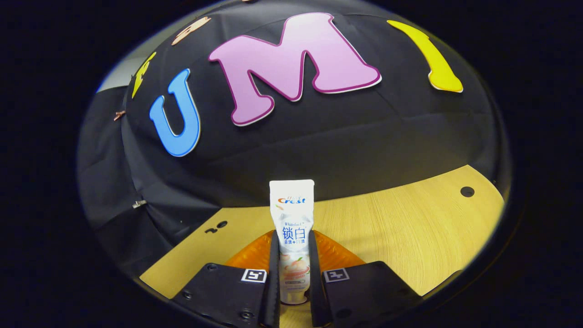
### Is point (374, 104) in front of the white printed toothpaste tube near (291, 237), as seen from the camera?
No.

